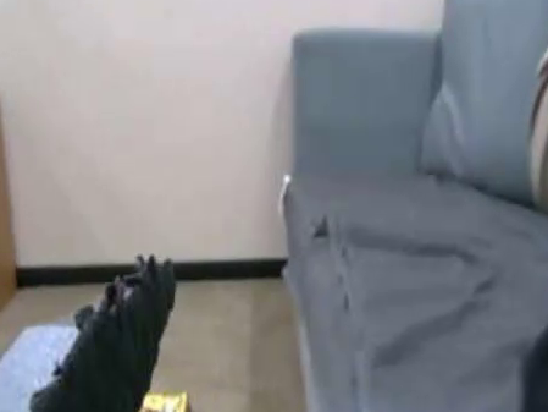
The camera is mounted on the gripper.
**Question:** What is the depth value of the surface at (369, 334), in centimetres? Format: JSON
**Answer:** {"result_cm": 67.5}

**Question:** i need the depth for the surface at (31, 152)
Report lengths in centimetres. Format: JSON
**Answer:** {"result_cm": 188.2}

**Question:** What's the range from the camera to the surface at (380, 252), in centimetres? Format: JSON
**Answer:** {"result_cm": 94.1}

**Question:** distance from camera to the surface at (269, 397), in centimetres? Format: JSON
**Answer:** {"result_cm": 130.9}

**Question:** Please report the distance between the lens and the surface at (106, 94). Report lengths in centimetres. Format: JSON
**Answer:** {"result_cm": 186.7}

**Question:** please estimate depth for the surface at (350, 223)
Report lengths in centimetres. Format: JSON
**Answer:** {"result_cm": 103.0}

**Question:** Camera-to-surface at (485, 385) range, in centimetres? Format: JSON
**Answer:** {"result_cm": 56.7}

